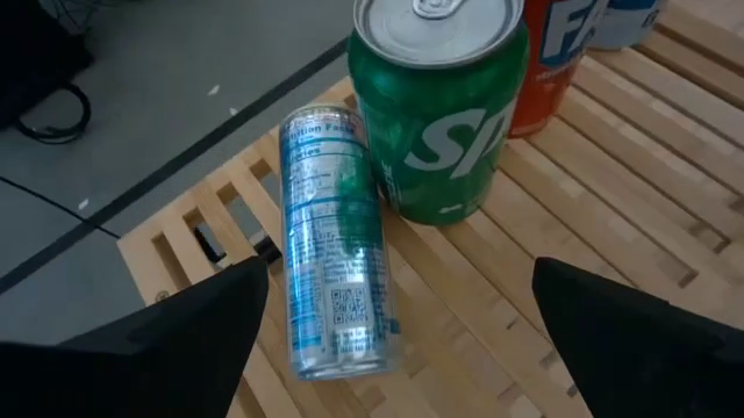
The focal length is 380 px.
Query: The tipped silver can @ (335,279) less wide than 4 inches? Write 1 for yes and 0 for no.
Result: 1
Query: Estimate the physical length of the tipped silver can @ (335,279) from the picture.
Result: 5.3 inches
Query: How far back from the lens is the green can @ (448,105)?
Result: 4.7 inches
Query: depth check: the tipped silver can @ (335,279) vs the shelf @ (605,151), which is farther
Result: the shelf
